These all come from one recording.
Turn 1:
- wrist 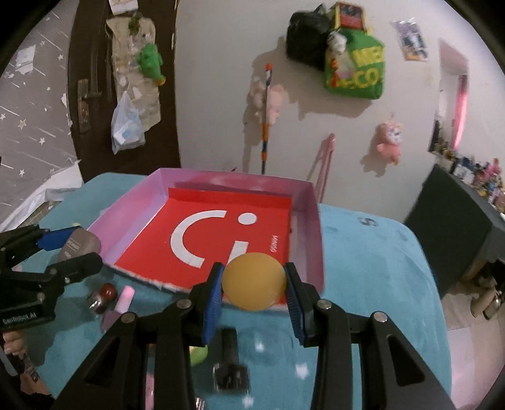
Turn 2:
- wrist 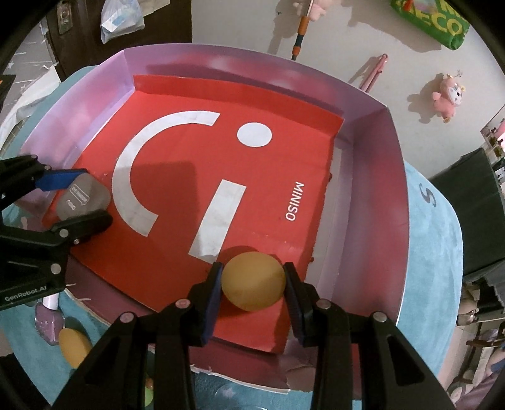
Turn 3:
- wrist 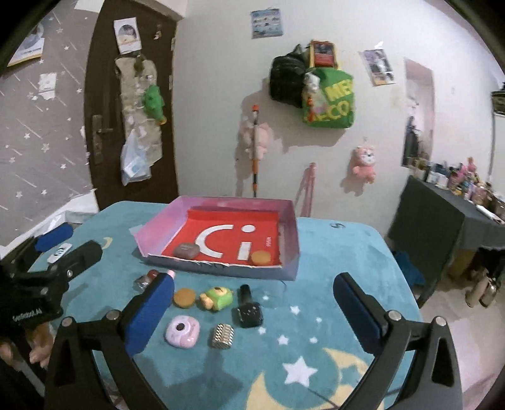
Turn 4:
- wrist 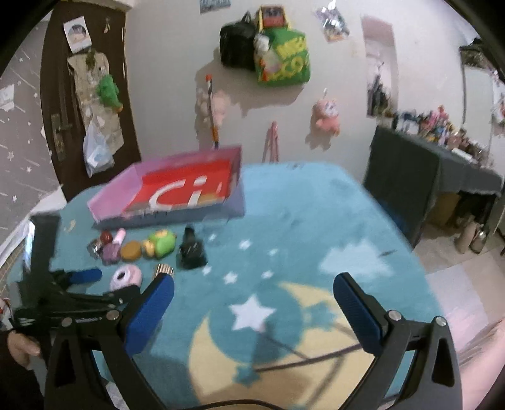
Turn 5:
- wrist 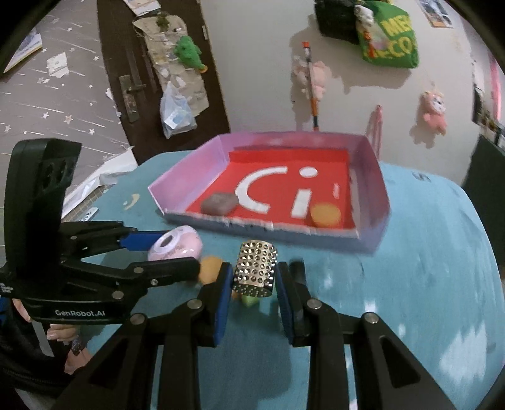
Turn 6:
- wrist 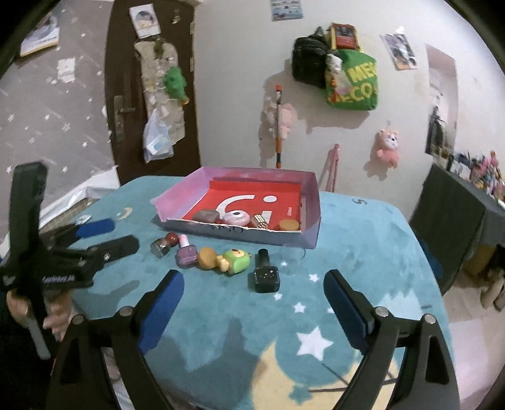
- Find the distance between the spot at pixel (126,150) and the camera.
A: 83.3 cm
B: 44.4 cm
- A: 83.3 cm
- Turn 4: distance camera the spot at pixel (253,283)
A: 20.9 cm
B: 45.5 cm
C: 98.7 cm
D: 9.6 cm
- A: 20.9 cm
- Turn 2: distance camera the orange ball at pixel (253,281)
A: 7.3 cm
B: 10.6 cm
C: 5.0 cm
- B: 10.6 cm
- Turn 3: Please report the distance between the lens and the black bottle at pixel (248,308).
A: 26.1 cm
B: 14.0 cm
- A: 26.1 cm
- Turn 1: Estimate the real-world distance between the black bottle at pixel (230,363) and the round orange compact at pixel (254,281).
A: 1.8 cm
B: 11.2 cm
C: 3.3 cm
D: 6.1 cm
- B: 11.2 cm
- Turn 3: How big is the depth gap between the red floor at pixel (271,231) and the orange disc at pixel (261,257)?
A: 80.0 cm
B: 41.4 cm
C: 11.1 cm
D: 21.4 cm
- C: 11.1 cm
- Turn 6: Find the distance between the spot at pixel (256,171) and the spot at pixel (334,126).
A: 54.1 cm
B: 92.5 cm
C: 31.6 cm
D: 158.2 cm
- B: 92.5 cm
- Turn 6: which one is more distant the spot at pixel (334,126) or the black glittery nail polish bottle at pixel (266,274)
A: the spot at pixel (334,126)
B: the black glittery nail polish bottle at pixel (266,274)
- A: the spot at pixel (334,126)
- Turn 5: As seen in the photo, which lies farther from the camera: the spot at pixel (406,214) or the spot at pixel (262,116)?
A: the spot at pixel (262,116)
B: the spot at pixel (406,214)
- A: the spot at pixel (262,116)
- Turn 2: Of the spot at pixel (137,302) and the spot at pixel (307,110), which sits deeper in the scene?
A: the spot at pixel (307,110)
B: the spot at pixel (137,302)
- A: the spot at pixel (307,110)
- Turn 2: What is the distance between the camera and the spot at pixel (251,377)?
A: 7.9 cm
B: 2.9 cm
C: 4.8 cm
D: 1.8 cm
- A: 7.9 cm
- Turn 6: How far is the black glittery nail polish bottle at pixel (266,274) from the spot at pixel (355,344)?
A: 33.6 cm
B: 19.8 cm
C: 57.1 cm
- B: 19.8 cm
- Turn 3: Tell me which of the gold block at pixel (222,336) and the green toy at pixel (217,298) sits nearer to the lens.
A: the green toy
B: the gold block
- B: the gold block
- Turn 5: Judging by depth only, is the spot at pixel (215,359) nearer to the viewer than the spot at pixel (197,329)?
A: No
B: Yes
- A: No
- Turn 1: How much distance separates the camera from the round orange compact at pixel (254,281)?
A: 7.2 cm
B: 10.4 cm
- B: 10.4 cm
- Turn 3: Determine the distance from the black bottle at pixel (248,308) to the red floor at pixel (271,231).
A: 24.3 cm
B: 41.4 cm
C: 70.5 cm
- A: 24.3 cm
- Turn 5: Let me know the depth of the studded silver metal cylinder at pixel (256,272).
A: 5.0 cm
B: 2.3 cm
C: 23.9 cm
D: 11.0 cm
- D: 11.0 cm
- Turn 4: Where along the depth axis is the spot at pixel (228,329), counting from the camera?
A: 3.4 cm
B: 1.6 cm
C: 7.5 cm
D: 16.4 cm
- D: 16.4 cm
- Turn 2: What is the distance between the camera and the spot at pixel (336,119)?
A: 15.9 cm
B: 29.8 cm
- A: 15.9 cm
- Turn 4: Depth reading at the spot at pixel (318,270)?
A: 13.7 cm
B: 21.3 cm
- B: 21.3 cm
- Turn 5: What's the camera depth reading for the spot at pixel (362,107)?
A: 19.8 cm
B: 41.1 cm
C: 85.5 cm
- C: 85.5 cm
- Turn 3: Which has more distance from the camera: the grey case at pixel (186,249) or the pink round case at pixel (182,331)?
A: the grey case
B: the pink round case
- A: the grey case
